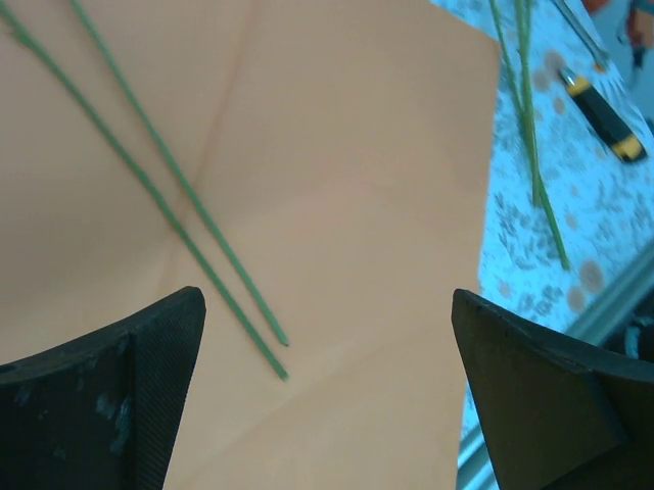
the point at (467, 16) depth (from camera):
45.5cm
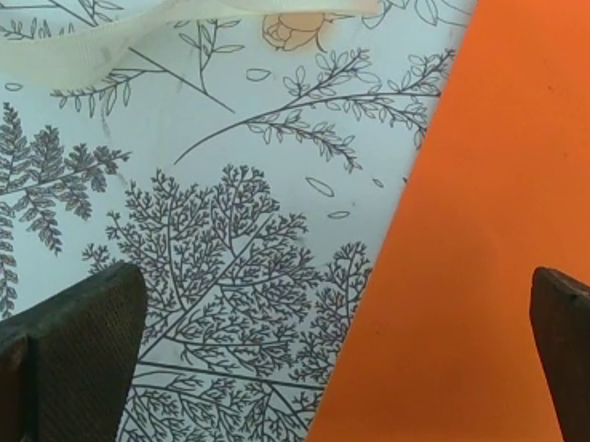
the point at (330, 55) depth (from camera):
18.6cm
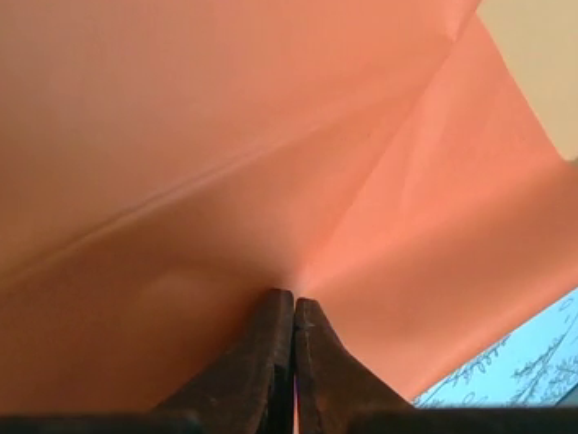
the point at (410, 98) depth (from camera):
15.2cm
